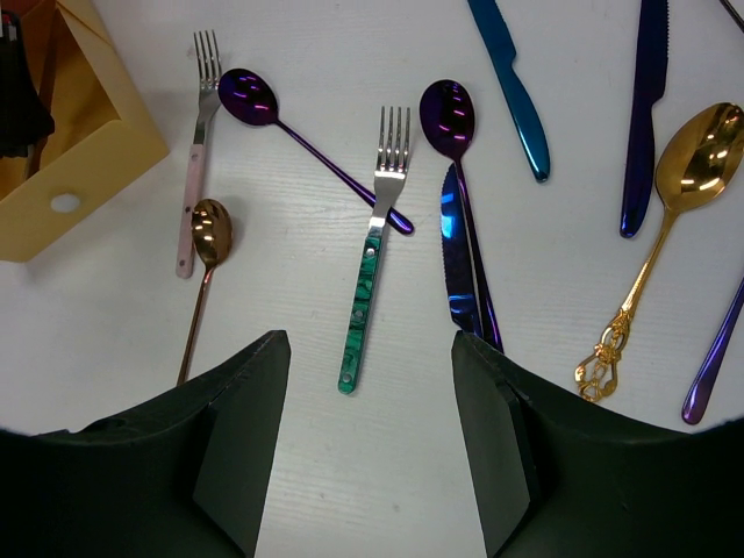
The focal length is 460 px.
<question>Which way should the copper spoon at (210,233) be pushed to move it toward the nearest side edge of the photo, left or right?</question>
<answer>Left</answer>
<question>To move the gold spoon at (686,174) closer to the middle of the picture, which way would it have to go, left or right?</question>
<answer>Left</answer>
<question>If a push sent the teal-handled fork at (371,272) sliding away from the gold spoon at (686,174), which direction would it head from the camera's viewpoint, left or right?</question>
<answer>Left</answer>
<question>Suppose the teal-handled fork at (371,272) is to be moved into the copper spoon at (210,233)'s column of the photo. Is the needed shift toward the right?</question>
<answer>No</answer>
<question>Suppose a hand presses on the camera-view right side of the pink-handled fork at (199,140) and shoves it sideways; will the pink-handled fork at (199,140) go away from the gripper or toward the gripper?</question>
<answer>Away from the gripper</answer>
